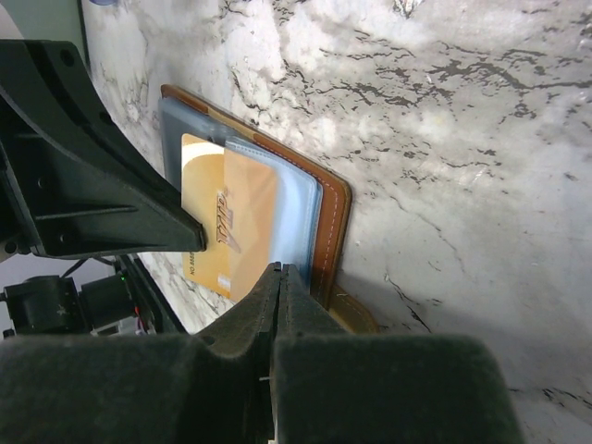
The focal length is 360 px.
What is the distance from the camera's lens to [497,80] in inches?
3.01

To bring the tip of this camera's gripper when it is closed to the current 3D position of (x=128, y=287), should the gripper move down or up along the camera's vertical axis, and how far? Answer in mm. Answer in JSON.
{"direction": "down", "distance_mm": 64}

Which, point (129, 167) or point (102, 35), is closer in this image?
point (129, 167)

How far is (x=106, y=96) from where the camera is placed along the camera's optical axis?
1.227 ft

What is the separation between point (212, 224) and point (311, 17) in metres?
0.106

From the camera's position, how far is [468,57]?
80 mm

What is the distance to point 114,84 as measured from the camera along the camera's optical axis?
337mm

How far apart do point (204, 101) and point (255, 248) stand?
0.085 metres

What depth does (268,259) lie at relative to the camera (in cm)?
16.1

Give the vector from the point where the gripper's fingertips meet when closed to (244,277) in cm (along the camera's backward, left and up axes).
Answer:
(-3.3, 2.1, -0.7)

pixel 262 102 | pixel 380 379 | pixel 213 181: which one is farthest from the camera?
pixel 213 181

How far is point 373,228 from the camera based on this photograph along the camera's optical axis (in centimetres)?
11.7

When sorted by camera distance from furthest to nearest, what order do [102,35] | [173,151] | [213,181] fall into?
1. [102,35]
2. [173,151]
3. [213,181]

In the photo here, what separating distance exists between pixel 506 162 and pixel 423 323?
0.054 m

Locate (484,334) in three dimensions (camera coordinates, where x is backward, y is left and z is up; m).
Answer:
(-0.094, -0.049, -0.029)

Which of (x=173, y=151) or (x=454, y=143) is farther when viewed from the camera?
(x=173, y=151)

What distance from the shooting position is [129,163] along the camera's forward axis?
179 mm

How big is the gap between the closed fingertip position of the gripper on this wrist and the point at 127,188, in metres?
0.088

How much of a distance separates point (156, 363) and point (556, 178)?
0.079 metres

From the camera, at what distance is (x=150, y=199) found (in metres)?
0.175

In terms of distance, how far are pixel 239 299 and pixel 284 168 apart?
0.281 ft

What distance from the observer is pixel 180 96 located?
201mm

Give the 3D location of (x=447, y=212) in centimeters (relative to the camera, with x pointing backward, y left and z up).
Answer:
(-9.4, -3.9, 0.3)

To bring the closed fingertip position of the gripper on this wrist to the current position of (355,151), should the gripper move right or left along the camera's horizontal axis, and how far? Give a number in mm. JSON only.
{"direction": "right", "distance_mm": 24}

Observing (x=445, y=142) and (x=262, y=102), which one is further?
(x=262, y=102)

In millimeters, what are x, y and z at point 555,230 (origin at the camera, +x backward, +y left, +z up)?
(-75, -54, -1)

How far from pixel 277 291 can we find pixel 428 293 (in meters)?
0.045
